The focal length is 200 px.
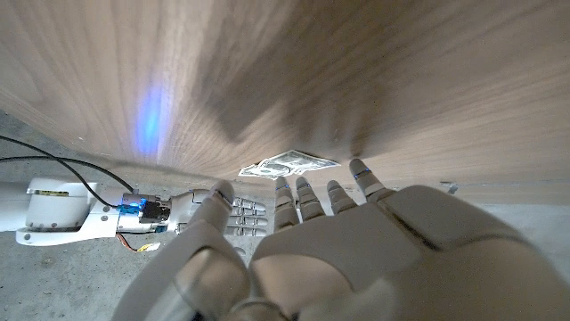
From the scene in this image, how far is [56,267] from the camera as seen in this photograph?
2.141 ft

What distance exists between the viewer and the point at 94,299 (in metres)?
0.691

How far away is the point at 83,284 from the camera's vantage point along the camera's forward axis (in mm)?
681

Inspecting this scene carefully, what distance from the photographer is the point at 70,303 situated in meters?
0.660

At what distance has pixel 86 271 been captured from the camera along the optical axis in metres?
0.691
